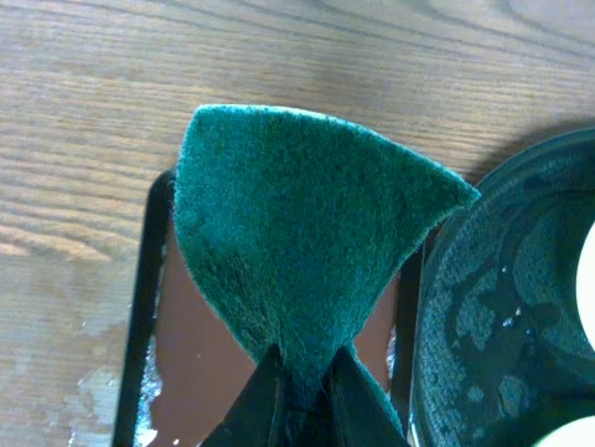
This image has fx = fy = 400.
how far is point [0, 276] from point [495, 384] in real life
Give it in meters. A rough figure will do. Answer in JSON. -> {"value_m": 0.37}
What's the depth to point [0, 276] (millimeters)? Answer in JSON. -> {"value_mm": 296}
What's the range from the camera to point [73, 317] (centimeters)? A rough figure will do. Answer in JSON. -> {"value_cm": 29}
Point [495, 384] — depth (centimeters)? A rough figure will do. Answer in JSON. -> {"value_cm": 29}
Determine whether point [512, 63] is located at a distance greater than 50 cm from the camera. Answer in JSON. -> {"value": false}
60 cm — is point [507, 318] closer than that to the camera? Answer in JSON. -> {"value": true}
